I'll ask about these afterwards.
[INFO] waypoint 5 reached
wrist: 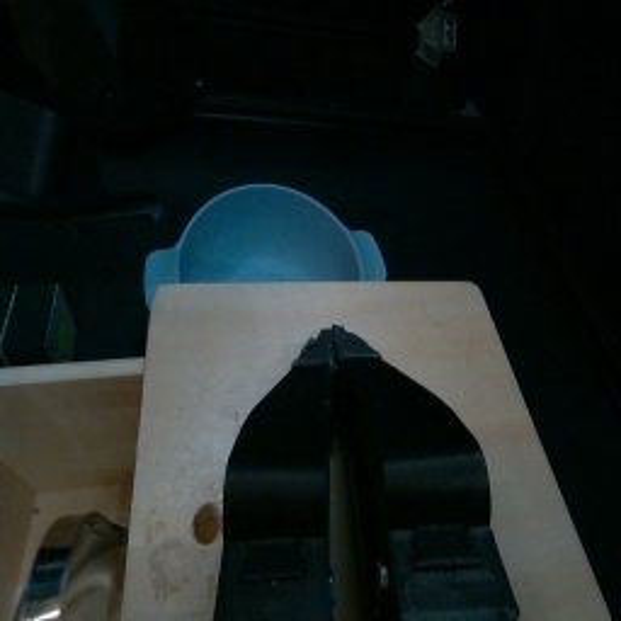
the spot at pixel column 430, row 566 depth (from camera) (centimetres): 7
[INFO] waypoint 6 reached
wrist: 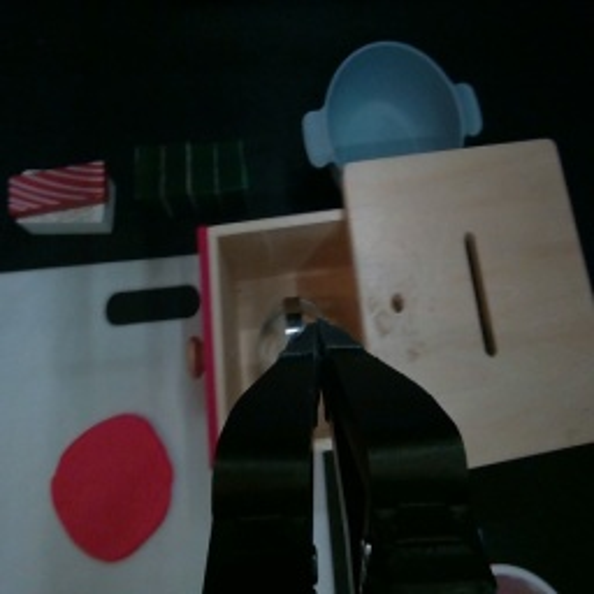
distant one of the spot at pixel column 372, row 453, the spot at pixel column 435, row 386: spot at pixel column 435, row 386
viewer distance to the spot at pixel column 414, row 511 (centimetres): 7
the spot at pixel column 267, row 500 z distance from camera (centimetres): 7
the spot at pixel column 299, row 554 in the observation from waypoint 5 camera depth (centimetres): 7
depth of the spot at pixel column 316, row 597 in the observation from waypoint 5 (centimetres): 6
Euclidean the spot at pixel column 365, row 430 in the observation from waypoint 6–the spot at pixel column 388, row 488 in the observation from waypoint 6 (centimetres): 1
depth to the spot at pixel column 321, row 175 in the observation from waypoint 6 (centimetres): 41
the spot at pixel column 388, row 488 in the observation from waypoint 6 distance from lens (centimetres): 7
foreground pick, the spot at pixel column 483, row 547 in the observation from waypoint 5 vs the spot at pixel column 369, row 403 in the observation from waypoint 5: spot at pixel column 483, row 547 in the observation from waypoint 5
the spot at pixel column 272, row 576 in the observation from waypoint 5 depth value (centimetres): 7
